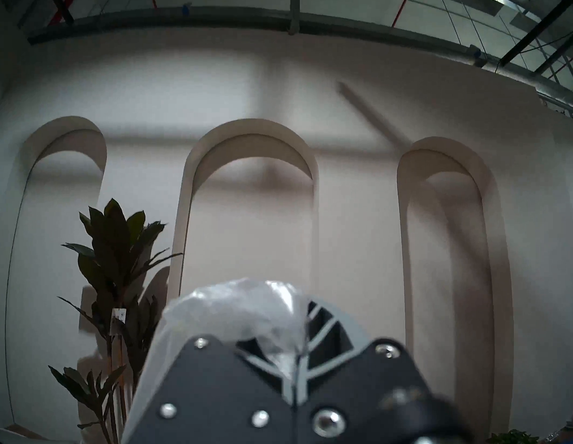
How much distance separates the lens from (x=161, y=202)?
1.448 m

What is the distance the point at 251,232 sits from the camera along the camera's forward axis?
164.1cm

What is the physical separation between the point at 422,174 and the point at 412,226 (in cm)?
40.7

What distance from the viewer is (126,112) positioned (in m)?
1.573

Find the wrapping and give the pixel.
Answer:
(232, 308)

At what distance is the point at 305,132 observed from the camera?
5.308 feet

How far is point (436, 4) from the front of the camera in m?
2.974

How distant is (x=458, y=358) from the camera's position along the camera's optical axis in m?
1.518

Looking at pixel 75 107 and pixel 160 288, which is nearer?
pixel 160 288

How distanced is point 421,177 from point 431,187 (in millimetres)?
101

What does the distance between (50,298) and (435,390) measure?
2.489 meters

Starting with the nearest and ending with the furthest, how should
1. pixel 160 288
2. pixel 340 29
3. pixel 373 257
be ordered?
pixel 160 288, pixel 373 257, pixel 340 29

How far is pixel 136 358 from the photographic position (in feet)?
3.788

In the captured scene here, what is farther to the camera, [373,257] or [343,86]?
[343,86]

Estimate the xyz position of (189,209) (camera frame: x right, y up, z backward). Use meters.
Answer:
(-0.606, 0.075, -1.622)

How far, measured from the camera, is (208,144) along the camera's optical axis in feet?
5.489

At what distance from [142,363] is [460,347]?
6.104 ft

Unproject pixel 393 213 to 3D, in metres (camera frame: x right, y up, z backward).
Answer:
(0.638, 0.051, -1.529)
